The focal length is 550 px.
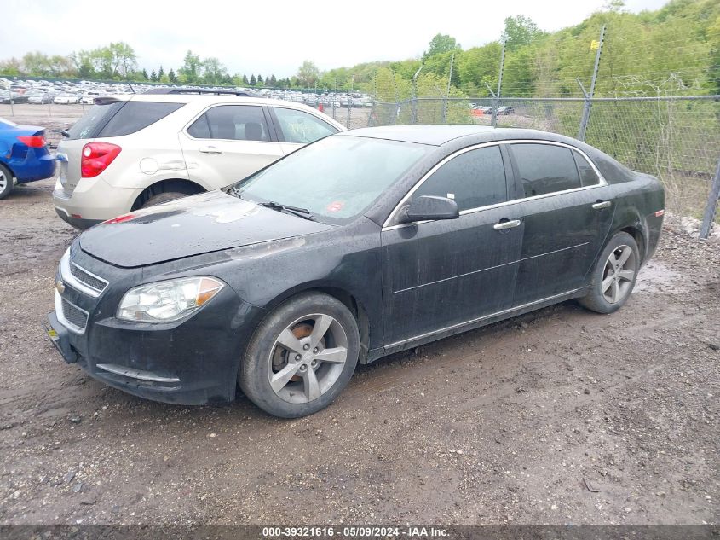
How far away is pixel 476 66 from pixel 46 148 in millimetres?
31635

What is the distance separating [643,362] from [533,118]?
8.10m

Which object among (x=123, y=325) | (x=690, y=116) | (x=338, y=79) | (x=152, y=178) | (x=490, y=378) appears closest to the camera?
(x=123, y=325)

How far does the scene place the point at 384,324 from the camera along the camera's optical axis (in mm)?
3432

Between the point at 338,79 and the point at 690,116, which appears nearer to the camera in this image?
the point at 690,116

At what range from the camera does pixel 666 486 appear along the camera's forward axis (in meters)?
2.77

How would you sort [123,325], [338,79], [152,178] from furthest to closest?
[338,79] > [152,178] > [123,325]

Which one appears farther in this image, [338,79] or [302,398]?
[338,79]

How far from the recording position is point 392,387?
11.9 feet

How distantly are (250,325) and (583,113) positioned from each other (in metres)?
8.71

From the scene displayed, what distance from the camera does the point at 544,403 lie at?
3.50m

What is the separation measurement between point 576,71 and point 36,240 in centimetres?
1440

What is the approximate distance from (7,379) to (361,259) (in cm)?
245

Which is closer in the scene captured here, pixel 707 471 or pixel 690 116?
pixel 707 471

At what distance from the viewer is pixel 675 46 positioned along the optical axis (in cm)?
1562

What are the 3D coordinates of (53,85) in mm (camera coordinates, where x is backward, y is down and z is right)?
(-58500, -19657, -32762)

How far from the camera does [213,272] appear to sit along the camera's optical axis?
2838 mm

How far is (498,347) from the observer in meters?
4.25

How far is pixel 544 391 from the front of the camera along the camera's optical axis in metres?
3.65

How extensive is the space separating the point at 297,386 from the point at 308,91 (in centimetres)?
5250

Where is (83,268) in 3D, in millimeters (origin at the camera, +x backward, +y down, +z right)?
(-3072, -10, -1549)

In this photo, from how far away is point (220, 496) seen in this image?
2604 millimetres

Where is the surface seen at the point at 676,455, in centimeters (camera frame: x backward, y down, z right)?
(-301, 102, 174)
